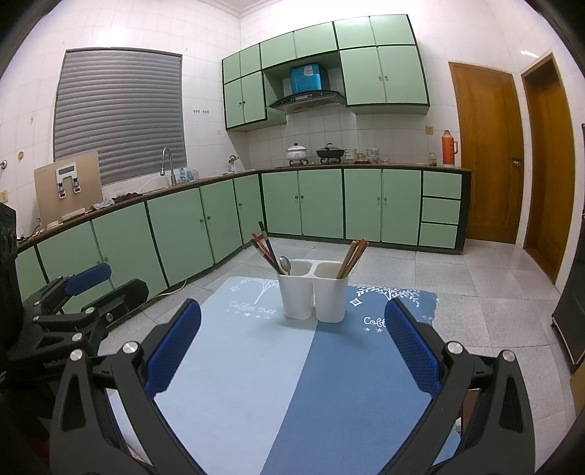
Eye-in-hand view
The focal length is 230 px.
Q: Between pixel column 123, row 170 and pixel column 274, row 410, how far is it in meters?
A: 2.10m
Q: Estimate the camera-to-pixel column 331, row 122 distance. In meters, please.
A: 2.31m
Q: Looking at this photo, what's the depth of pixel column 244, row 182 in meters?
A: 2.19m
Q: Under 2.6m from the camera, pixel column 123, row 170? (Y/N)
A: Y
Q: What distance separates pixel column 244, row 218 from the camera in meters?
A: 2.26m
